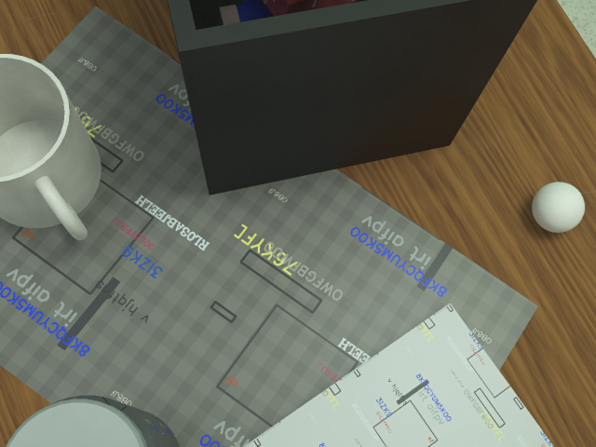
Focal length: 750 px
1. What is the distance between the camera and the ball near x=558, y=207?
~22.1 inches
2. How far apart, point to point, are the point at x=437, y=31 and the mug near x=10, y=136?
~13.8 inches
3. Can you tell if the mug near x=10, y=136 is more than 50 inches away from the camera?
no
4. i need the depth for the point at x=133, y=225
~22.8 inches
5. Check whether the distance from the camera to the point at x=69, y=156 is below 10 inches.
no
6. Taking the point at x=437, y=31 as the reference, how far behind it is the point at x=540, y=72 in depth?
~8.5 inches
